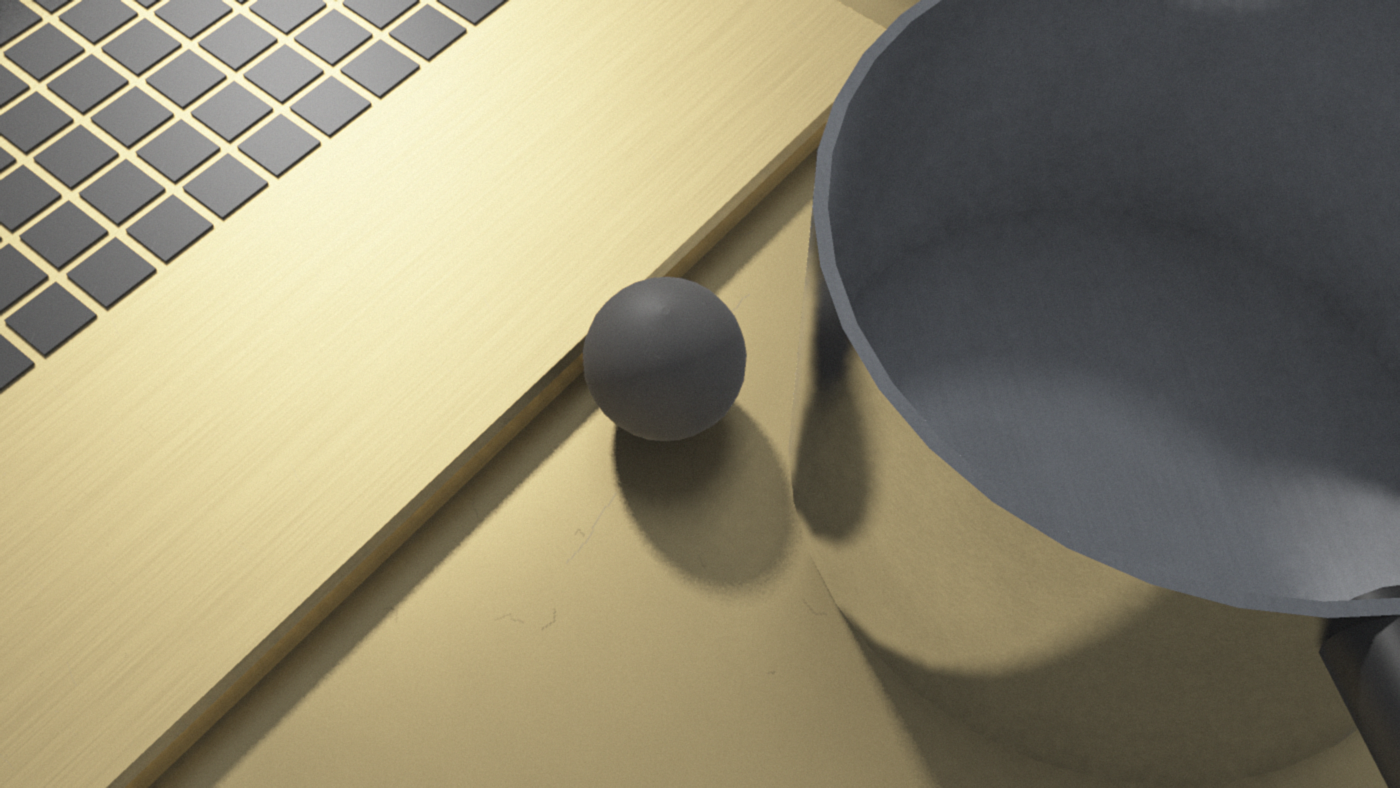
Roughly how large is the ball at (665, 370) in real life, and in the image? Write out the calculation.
Actual size ≈ 3.9 cm
Edge pixels: (665, 277), (665, 440)
Size in the image = 440 − 277 = 163 px
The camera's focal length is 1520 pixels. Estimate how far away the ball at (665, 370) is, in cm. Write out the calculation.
Depth = focal length × actual size / size in the image = 1520 × 3.9 / 163 = 36.4 cm
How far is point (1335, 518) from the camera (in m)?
0.369
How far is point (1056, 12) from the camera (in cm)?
35.7
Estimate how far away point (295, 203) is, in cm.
40.2
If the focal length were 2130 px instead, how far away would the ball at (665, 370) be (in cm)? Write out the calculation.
Depth = focal length × actual size / size in the image = 2130 × 3.9 / 163 = 51.0 cm
